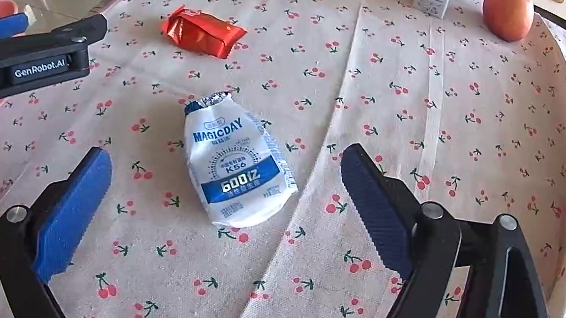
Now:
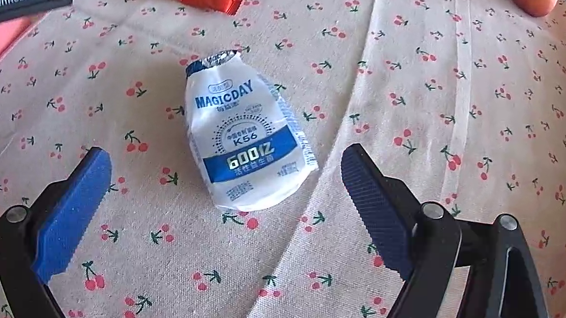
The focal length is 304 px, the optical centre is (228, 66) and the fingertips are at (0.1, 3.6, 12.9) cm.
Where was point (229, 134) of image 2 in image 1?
[222, 164]
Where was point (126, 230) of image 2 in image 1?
[135, 246]
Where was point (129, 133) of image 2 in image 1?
[135, 163]
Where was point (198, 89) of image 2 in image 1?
[196, 126]
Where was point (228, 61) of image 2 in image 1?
[220, 101]
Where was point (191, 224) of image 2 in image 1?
[191, 239]
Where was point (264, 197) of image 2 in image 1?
[252, 214]
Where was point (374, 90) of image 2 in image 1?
[349, 122]
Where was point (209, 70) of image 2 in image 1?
[204, 109]
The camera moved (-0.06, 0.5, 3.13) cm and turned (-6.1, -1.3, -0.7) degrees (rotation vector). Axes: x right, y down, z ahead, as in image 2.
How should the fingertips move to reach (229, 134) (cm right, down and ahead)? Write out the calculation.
Match in image 1: (222, 164)
Lens distortion: small
Without the rotation = (222, 164) rotated by (6.1, 1.3, 0.7) degrees = (228, 129)
Disparity in y = 129 − 134 = -5 px, too small to triangulate
Depth by eye ≈ 15.1 cm
Right of the camera = (x − centre x) × depth / focal length = (229 − 228) × 15.1 / 304 = 0.0 cm
Down from the camera = (y − centre y) × depth / focal length = (134 − 66) × 15.1 / 304 = 3.4 cm
Offset = (right, down, depth) − fingertips = (0.0, 3.4, 15.1) − (0.1, 3.6, 12.9) = (-0.1, -0.2, 2.2) cm
Between the fingers? no
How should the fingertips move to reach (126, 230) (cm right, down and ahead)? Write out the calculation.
Match in image 1: (135, 246)
Lens distortion: too large to triangulate
Depth by eye ≈ 14.0 cm
Right of the camera ≈ -5.5 cm
Down from the camera ≈ 8.9 cm
Offset = (right, down, depth) − fingertips = (-5.5, 8.9, 14.0) − (0.1, 3.6, 12.9) = (-5.6, 5.3, 1.1) cm
Between the fingers? no
